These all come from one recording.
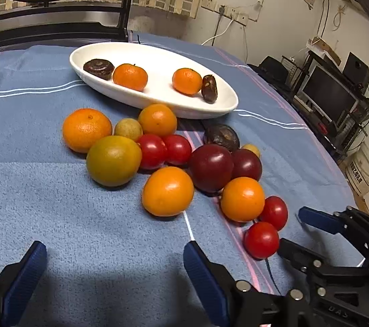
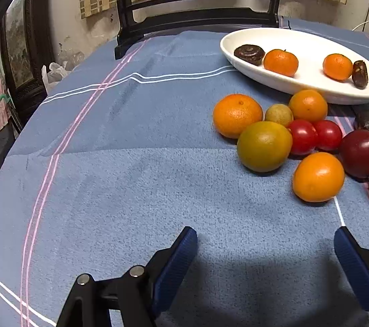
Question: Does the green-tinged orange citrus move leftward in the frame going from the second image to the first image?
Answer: Yes

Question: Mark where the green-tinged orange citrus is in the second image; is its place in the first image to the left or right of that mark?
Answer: Left

